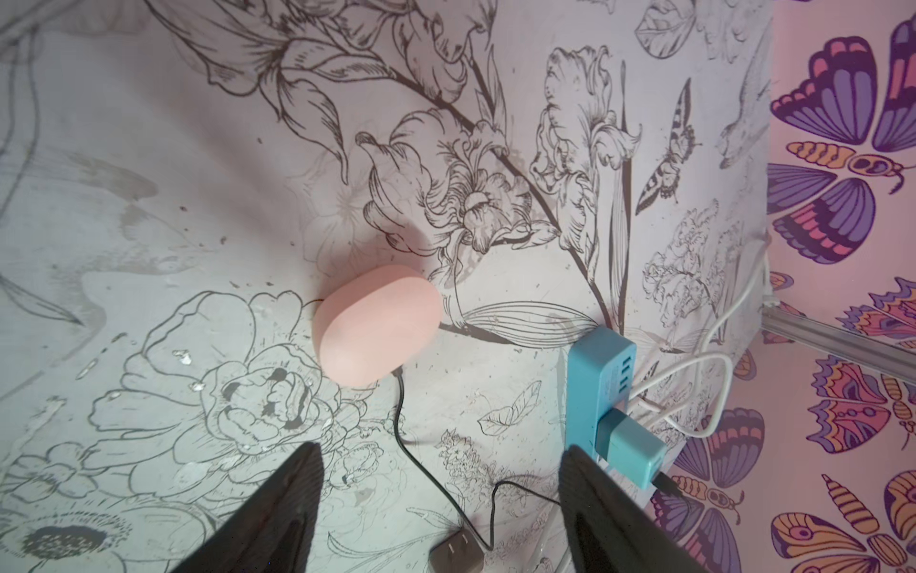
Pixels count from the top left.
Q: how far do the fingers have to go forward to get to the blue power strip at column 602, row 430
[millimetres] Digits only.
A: 129
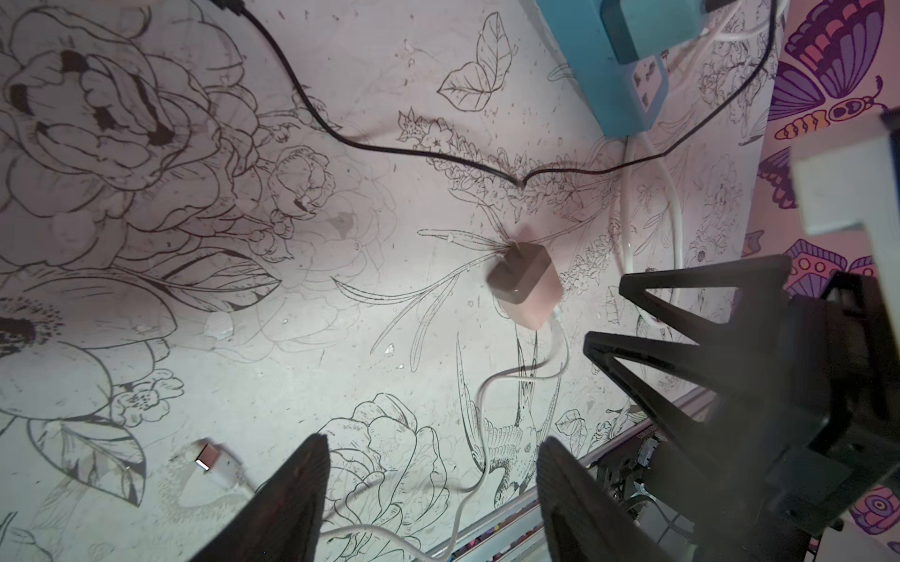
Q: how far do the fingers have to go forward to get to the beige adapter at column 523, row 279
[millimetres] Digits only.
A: 122
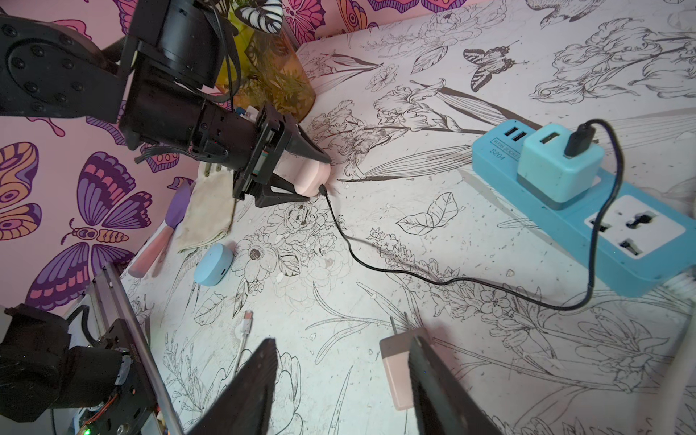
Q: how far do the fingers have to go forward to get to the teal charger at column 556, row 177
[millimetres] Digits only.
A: 95
